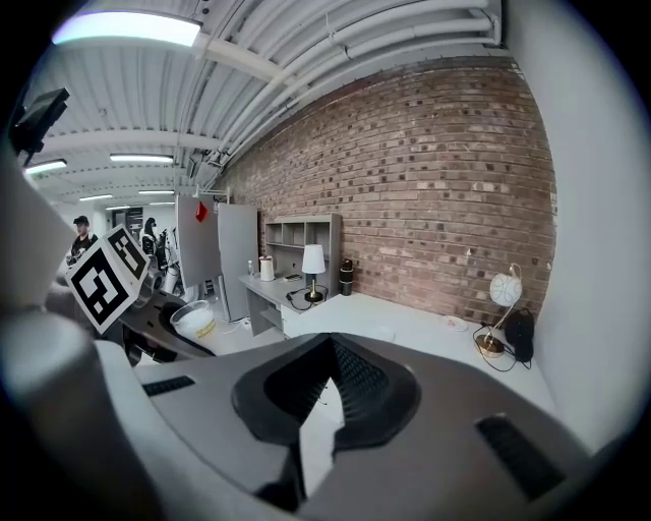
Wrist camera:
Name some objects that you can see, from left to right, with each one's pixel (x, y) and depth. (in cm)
- grey partition panel: [198, 243], 123.9 cm
- grey partition panel: [237, 224], 164.4 cm
- paper towel roll: [267, 266], 132.6 cm
- white table lamp: [313, 262], 96.9 cm
- white plate: [454, 323], 67.7 cm

